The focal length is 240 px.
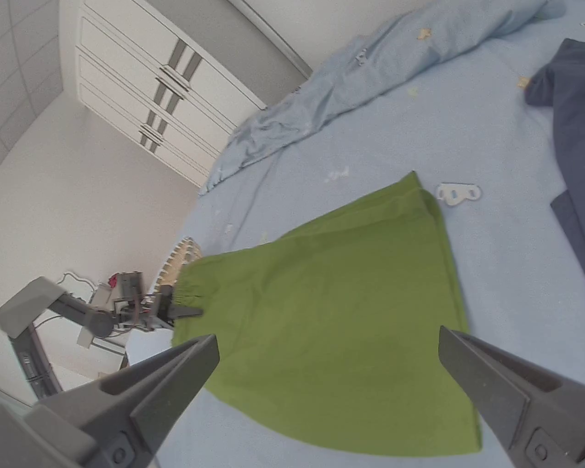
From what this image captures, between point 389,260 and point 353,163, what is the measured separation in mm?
219

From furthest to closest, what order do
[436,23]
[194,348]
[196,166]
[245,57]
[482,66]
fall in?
1. [196,166]
2. [245,57]
3. [436,23]
4. [482,66]
5. [194,348]

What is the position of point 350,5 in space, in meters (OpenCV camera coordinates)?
(0.296, -1.308, 0.985)

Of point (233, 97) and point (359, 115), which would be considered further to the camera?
point (233, 97)

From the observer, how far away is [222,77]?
3.935ft

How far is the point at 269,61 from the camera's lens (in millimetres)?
1332

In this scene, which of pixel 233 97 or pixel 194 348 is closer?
pixel 194 348

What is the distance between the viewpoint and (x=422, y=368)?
0.16m

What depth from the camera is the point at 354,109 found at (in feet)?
1.68

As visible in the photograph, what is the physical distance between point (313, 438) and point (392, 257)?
19.6cm

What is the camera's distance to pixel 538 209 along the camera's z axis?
0.14m

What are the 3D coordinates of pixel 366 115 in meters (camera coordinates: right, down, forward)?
(0.155, -0.253, 0.454)

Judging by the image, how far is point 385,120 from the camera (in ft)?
1.29

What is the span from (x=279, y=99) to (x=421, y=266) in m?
1.44

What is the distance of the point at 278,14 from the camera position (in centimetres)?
116.9

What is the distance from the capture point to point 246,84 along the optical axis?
1.22 meters

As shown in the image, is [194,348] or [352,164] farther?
[352,164]

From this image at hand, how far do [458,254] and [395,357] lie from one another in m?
0.11

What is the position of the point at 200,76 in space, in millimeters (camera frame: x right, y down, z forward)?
(-580, -929, 1227)

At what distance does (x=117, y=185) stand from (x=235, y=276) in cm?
300.0

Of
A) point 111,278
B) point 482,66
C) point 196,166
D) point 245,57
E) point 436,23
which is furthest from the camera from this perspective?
point 111,278

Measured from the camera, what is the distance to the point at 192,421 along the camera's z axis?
1.187 ft

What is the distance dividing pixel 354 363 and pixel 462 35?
0.57 m
